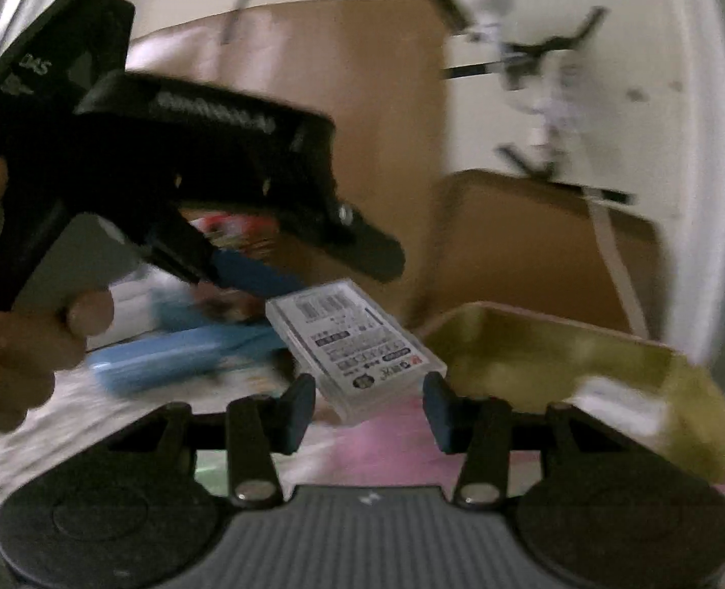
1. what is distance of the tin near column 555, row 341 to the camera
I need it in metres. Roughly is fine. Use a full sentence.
Seen from the camera, the tin near column 555, row 341 lies at a depth of 0.43 metres.
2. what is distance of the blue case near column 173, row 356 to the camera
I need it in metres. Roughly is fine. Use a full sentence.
Seen from the camera, the blue case near column 173, row 356 lies at a depth of 0.31 metres.
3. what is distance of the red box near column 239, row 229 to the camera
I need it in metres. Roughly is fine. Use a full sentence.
Seen from the camera, the red box near column 239, row 229 lies at a depth of 0.49 metres.
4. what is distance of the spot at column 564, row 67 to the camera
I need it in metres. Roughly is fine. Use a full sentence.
Seen from the camera, the spot at column 564, row 67 lies at a depth of 0.39 metres.
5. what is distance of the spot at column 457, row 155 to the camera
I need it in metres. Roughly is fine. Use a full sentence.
Seen from the camera, the spot at column 457, row 155 lies at a depth of 0.51 metres.
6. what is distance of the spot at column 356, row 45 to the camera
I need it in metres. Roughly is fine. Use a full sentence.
Seen from the camera, the spot at column 356, row 45 lies at a depth of 0.50 metres.
